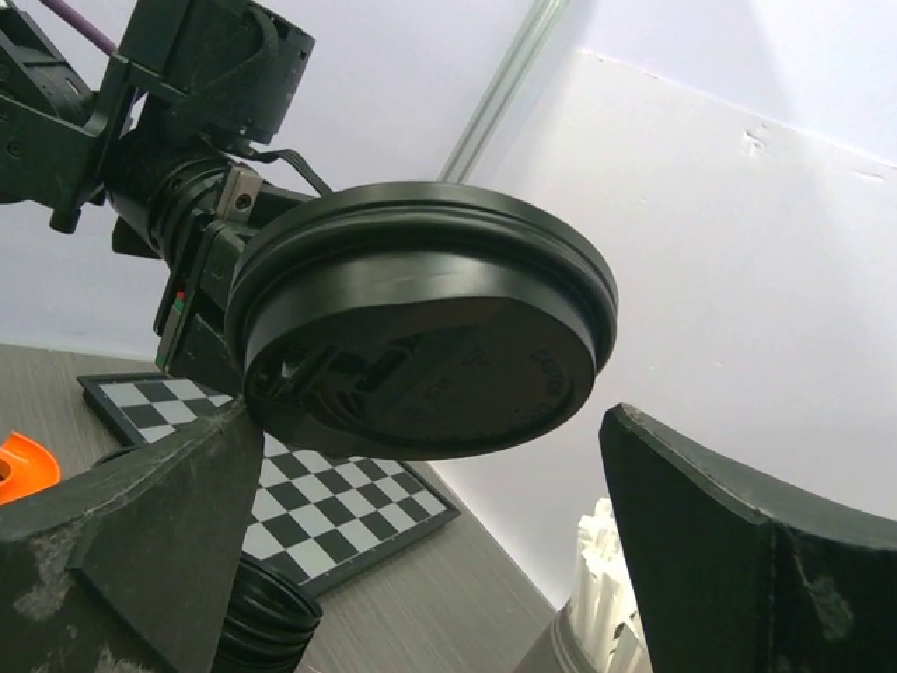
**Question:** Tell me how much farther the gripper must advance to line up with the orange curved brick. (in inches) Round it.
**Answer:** 6 inches more.

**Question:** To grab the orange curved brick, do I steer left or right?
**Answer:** My answer: left.

